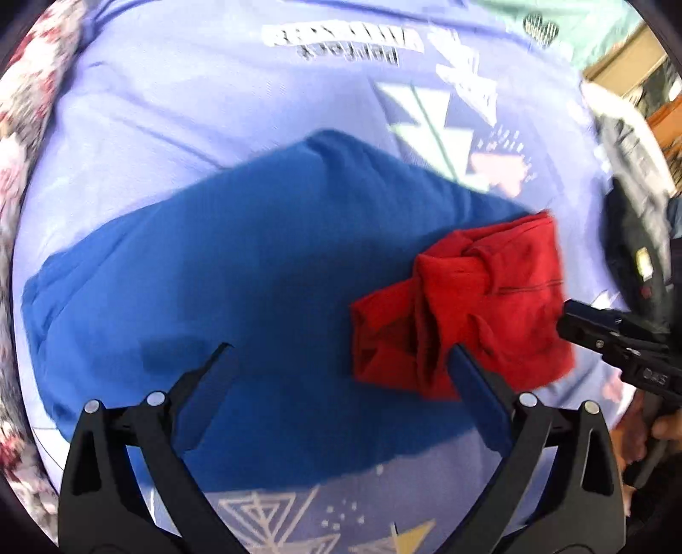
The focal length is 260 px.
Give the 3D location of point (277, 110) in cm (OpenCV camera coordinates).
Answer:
(-4.8, -12.5, 17.1)

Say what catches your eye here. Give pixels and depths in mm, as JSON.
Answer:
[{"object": "blue garment", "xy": [239, 272], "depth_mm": 136}, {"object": "red pants", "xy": [469, 306], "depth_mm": 133}]

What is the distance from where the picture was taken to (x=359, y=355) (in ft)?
0.453

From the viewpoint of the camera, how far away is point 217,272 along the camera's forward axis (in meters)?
0.134

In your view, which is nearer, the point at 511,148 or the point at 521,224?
the point at 521,224

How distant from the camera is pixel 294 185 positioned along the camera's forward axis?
0.143m

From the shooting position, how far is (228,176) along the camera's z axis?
0.137 meters

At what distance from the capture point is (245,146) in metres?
0.160

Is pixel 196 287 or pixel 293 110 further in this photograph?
pixel 293 110

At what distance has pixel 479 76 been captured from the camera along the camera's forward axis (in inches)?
9.20

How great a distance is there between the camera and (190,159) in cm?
15.0

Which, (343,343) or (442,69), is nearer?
(343,343)

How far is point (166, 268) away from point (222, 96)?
143mm

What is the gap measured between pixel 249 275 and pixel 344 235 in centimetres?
5.8

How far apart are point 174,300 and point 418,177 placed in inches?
6.90

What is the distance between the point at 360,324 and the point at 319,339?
24 mm

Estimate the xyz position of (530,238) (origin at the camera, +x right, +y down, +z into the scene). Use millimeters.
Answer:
(140, -25, 156)

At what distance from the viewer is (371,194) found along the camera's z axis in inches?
6.05
